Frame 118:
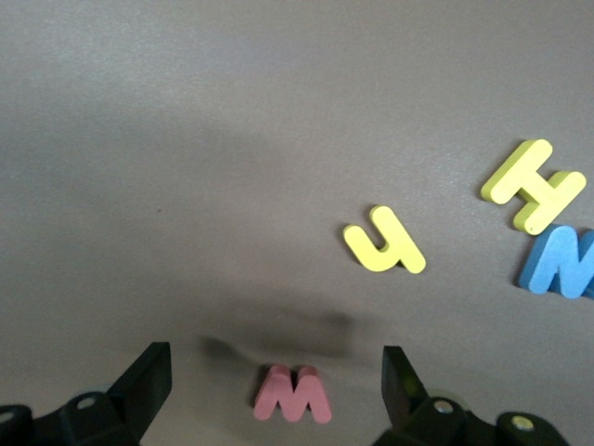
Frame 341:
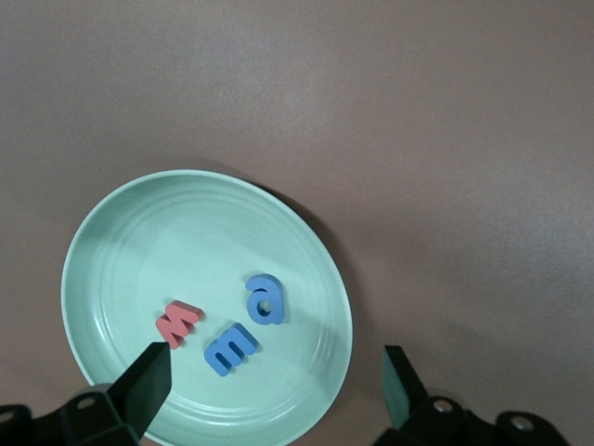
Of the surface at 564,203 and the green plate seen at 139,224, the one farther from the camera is the green plate seen at 139,224.
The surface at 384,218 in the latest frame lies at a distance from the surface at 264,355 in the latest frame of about 13 centimetres.
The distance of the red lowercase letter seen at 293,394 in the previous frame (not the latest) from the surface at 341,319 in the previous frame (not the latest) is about 4 centimetres.
